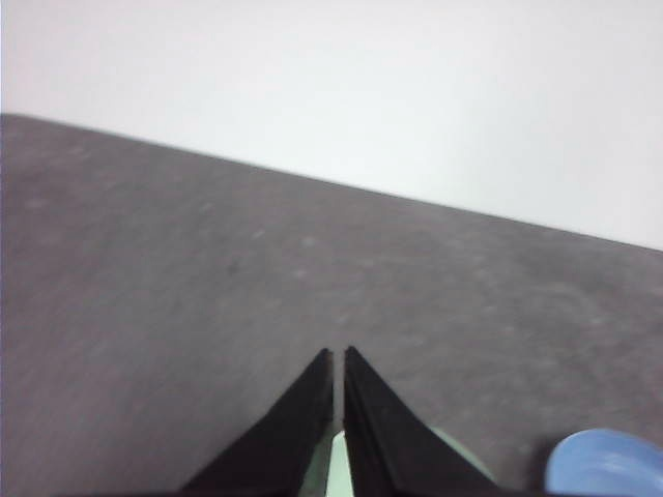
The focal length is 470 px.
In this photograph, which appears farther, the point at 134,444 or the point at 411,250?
the point at 411,250

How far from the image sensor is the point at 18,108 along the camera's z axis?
637 millimetres

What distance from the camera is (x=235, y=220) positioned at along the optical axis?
1.943 feet

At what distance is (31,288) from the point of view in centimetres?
40.4

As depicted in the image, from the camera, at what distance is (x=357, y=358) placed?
4.50 inches

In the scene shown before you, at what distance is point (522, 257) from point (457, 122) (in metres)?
0.239

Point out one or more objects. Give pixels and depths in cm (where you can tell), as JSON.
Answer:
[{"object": "green bowl", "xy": [334, 474]}, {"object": "blue plate", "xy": [604, 466], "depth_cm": 42.1}]

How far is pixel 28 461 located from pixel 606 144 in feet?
2.929

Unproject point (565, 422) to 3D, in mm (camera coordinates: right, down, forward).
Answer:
(222, 171, 465)

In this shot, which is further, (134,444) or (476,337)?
(476,337)

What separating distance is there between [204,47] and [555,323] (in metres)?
0.588

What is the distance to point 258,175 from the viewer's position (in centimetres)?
71.4

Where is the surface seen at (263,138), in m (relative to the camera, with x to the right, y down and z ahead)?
(-0.115, -0.168, 0.712)

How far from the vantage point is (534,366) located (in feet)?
1.726

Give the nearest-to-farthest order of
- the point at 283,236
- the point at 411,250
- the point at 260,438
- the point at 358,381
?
the point at 260,438 → the point at 358,381 → the point at 283,236 → the point at 411,250

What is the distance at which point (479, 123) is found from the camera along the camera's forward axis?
0.754 metres

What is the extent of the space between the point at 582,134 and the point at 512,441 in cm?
58.0

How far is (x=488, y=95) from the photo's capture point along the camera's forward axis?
73.0 cm
